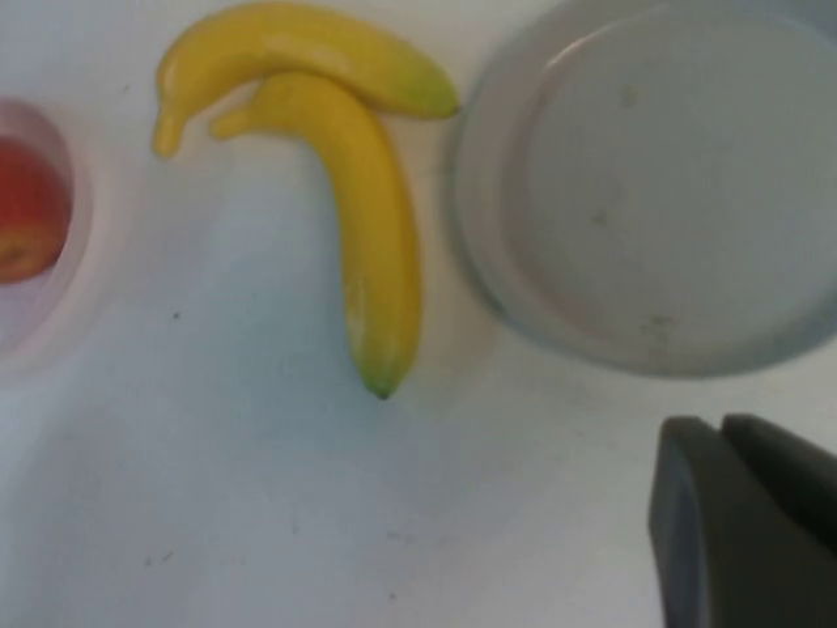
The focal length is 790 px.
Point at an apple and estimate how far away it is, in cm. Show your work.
Pixel: (35, 202)
Opposite edges: (35, 152), (35, 275)
Span in pixels = 275 − 152 = 123 px
Physical span ≈ 7.1 cm
Depth = focal length × physical span / span in pixels = 790 × 7.1 / 123 = 45.6 cm
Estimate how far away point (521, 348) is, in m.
0.346
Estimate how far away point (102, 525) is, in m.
0.403
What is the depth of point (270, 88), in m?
0.410
